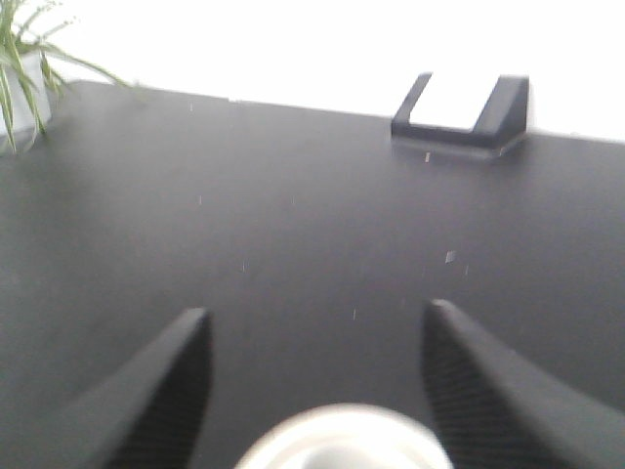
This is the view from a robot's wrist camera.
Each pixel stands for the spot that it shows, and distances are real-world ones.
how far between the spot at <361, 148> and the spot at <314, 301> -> 0.325 m.
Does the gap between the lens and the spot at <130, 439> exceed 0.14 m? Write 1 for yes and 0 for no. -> 0
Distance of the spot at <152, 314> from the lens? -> 0.375 m.
